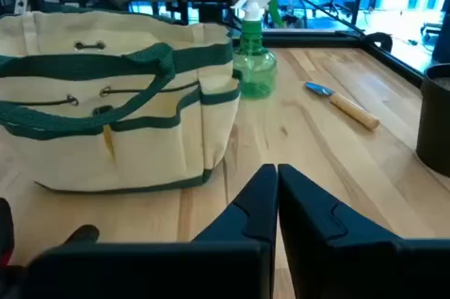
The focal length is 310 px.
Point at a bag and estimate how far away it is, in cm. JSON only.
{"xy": [106, 86], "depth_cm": 21.9}
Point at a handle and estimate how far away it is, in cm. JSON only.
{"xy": [353, 110], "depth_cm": 44.1}
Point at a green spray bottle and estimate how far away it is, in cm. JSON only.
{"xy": [255, 62], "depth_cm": 47.2}
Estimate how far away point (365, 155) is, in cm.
36.5
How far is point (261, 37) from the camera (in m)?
0.469
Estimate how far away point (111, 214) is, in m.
0.272
